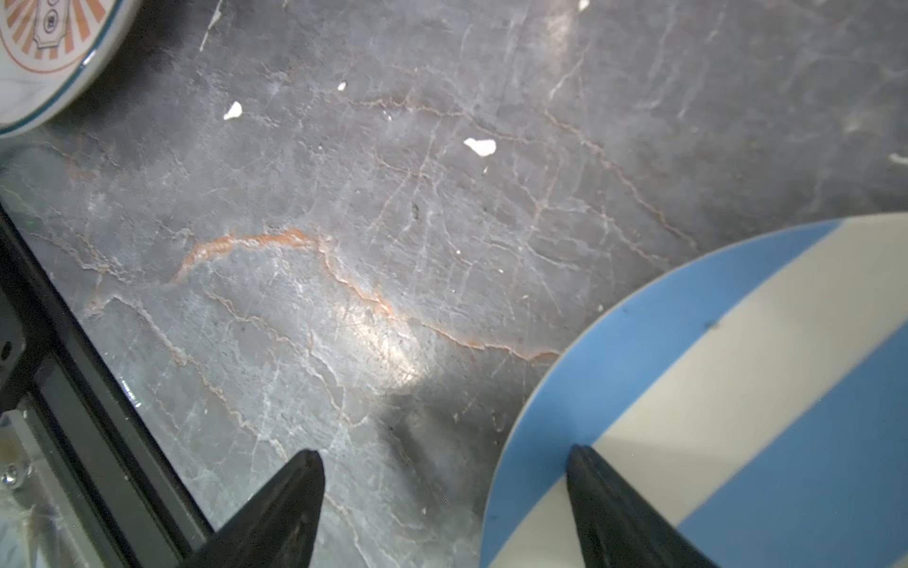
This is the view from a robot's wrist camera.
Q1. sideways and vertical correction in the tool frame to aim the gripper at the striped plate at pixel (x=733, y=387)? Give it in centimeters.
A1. 8.5 right, then 2.1 up

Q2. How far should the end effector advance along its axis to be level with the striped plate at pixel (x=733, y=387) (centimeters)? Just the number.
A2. 0.6

